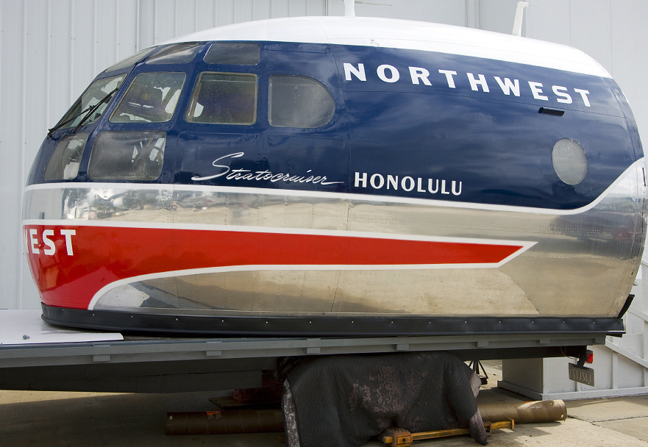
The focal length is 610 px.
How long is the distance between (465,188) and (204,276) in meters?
2.38

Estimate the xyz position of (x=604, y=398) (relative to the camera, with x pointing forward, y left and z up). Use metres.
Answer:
(7.91, -3.67, -2.29)

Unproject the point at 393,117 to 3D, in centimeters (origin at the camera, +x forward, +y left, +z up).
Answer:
(533, -61, 93)

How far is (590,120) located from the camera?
5.97 metres

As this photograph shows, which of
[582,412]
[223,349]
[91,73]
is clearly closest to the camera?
[223,349]

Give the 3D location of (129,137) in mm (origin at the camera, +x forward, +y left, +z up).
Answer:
(5045, 1622, 719)

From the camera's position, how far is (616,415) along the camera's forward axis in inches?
282

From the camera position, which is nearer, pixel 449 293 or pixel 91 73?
pixel 449 293

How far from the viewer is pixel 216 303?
5.04 meters

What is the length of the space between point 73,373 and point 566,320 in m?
4.49

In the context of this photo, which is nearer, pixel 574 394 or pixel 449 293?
pixel 449 293

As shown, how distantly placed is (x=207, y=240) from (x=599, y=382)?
5.83m

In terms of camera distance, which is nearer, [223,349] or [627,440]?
[223,349]

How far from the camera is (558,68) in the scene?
616 cm

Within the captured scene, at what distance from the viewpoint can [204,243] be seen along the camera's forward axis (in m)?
4.91

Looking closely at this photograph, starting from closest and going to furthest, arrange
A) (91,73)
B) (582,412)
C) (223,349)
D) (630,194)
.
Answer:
(223,349)
(630,194)
(582,412)
(91,73)

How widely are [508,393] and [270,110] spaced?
17.2 ft

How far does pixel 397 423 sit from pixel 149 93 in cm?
376

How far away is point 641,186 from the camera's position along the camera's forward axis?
6.01m

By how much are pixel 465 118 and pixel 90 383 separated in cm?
394

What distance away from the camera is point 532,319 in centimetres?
574

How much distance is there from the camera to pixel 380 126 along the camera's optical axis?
207 inches

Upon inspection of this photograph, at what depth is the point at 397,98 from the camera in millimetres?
5402
